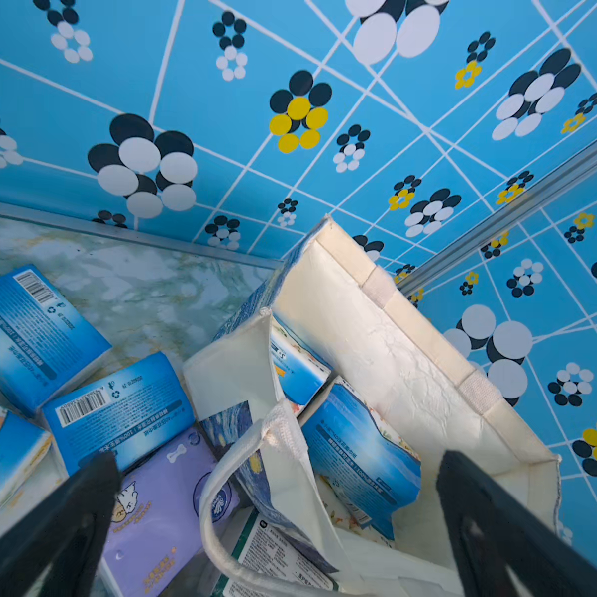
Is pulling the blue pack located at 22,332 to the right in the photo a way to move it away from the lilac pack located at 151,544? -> no
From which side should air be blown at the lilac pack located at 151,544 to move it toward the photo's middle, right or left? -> left
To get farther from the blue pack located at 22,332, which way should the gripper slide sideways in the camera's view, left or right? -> right
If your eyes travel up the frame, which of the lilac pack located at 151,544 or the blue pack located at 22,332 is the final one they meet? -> the blue pack
